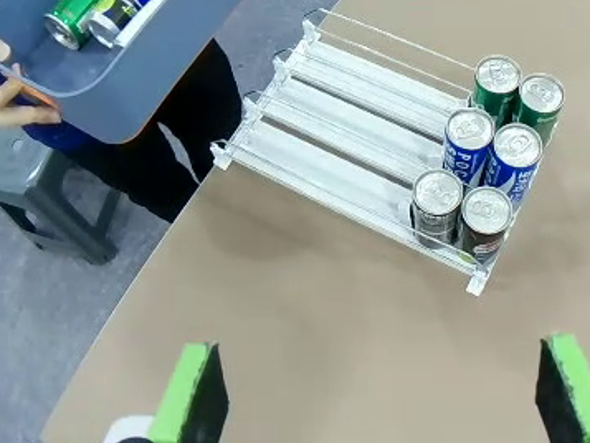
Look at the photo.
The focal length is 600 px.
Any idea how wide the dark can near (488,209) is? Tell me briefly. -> I'd put it at 4.9 cm.
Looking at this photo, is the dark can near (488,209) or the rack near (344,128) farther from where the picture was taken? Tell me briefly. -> The rack is more distant.
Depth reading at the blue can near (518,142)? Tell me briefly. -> It's roughly 60.4 cm from the lens.
